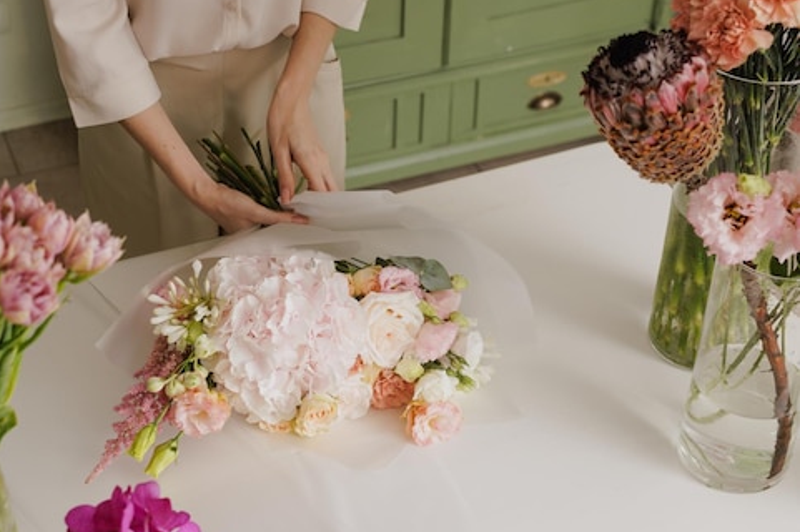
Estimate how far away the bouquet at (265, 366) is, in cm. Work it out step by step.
Endpoints: (115, 409), (487, 366)
Real size ≈ 36.9 cm
Size in the image = √((487 − 115)² + (409 − 366)²) = 374 px
Focal length ≈ 1210 px
Depth = focal length × real size / size in the image = 1210 × 36.9 / 374 = 119.4 cm
